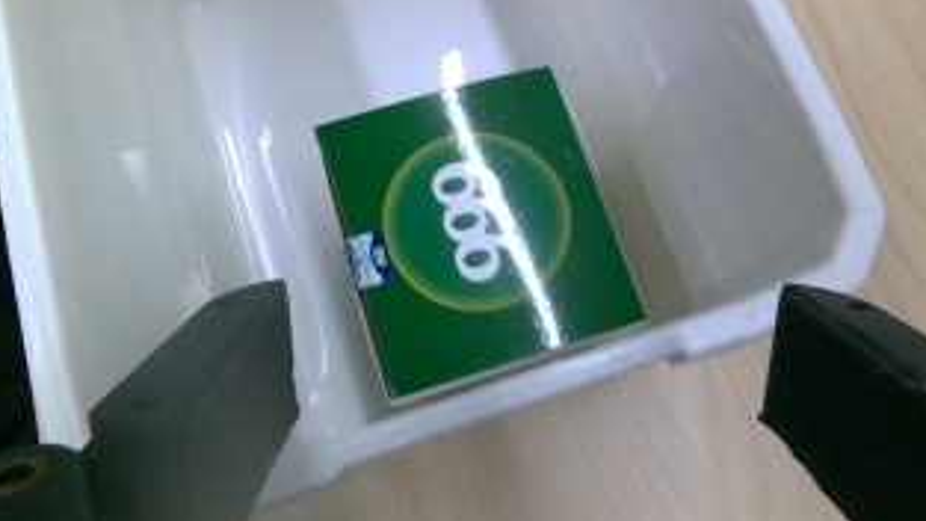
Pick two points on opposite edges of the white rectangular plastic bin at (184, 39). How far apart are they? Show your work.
Actual size ≈ 20.5 cm
Opposite edges: (4, 211), (880, 211)
Size in the image = 880 - 4 = 876 px
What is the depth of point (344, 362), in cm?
25.5
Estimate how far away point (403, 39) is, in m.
0.288
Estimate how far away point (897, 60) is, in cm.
28.4
